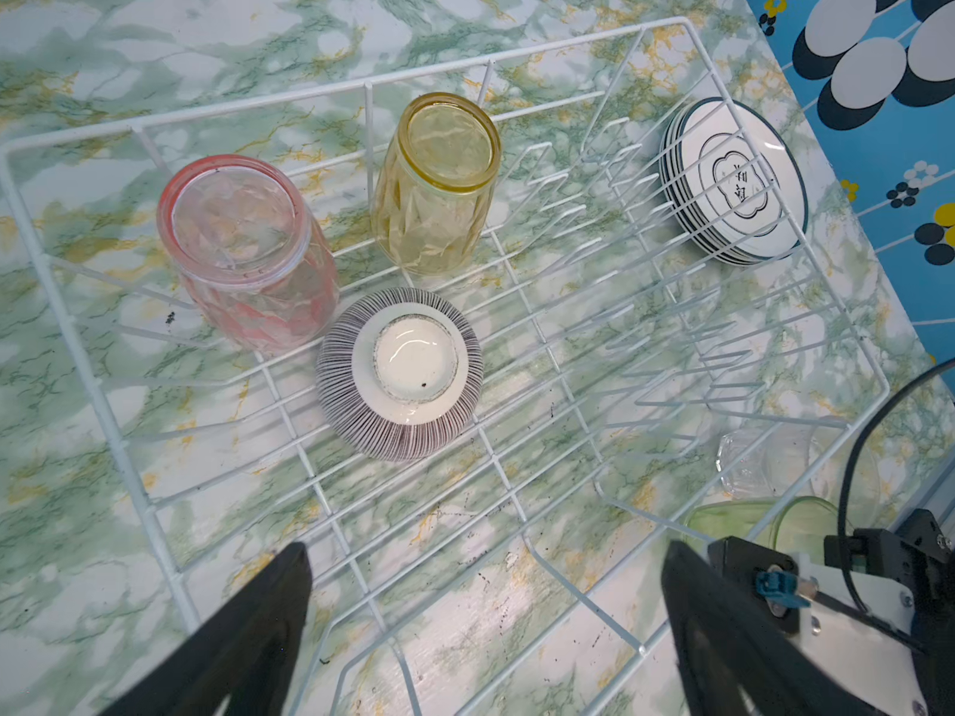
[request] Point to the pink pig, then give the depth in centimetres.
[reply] This image doesn't seem to have a pink pig in it.
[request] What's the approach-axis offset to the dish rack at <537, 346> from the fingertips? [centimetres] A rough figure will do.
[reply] 25 cm.
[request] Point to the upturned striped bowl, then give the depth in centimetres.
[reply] <400, 372>, 23 cm
